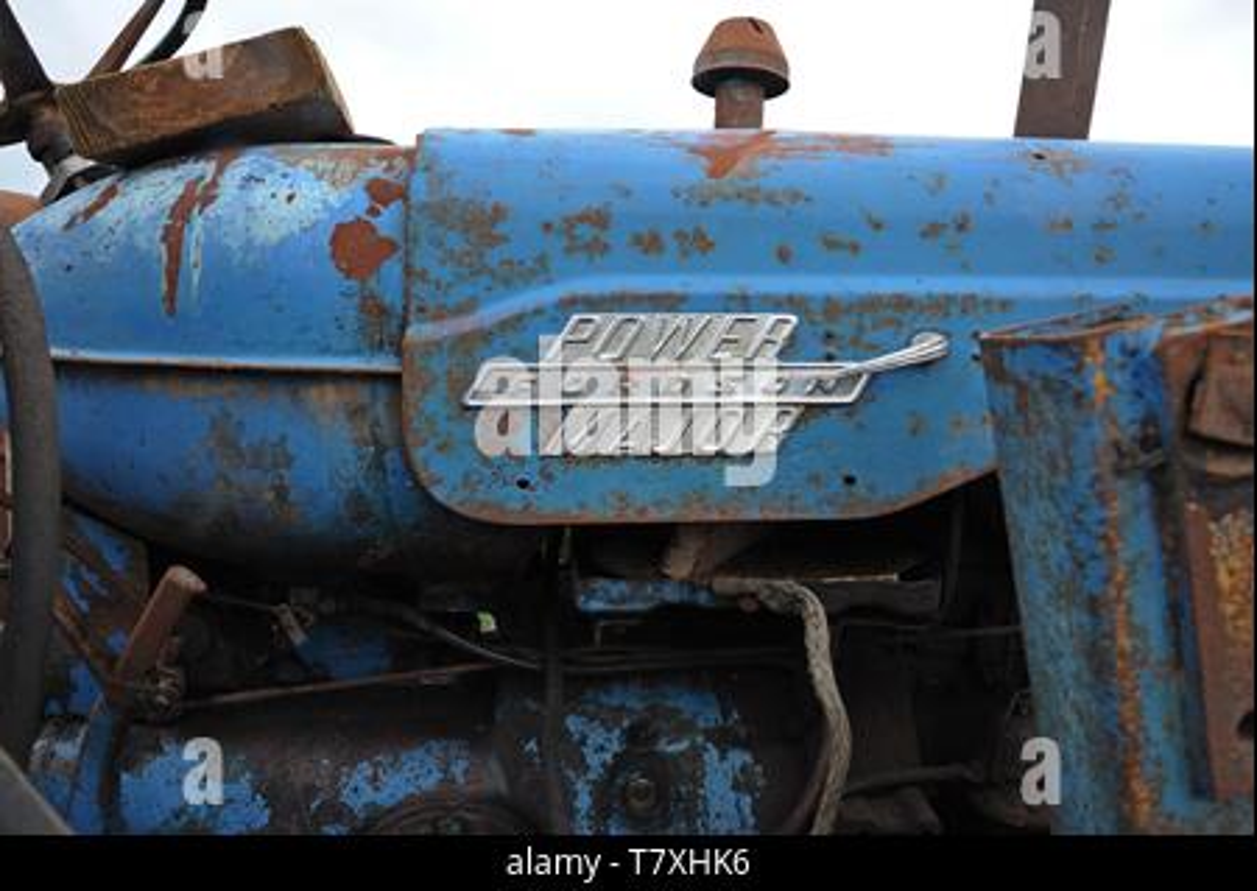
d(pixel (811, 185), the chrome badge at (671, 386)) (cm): 20
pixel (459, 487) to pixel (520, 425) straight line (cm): 6
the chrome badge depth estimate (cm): 146
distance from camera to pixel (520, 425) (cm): 146
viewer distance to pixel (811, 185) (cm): 151
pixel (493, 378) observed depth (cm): 146
